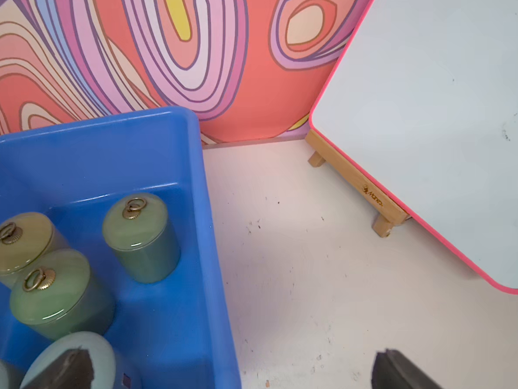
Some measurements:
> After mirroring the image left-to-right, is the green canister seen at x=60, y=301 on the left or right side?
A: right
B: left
A
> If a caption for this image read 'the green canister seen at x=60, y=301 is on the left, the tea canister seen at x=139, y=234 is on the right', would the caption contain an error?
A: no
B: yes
A
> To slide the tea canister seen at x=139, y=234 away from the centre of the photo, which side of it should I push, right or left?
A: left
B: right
B
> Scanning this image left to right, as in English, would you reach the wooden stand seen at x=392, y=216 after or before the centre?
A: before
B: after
B
